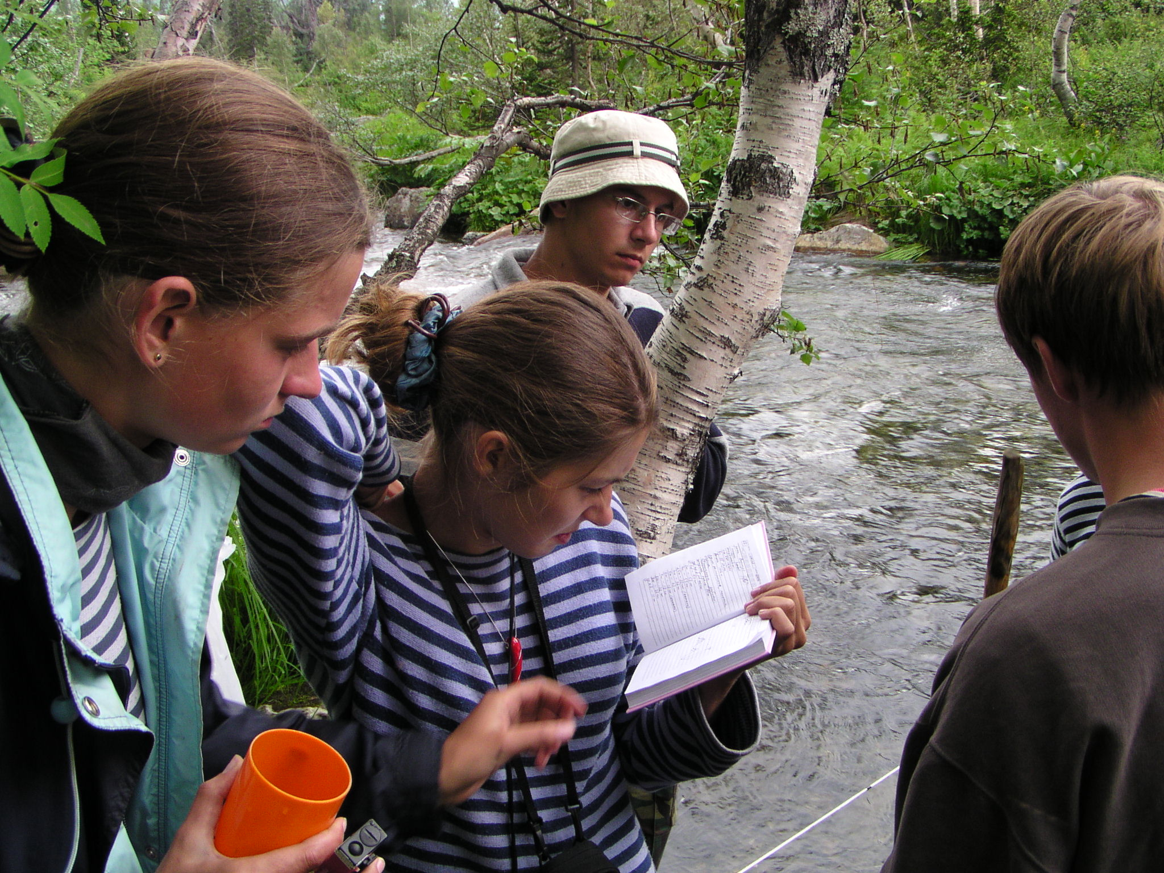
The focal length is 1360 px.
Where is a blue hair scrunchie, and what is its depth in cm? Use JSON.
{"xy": [423, 354], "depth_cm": 122.9}
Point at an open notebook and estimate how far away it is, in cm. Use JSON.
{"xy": [698, 615], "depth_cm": 125.1}
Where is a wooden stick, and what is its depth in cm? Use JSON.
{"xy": [1005, 523], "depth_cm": 177.1}
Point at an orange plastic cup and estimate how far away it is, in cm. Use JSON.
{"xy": [282, 794], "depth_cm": 92.4}
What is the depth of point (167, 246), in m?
0.955
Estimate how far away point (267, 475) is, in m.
1.068
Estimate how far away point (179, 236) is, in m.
0.957
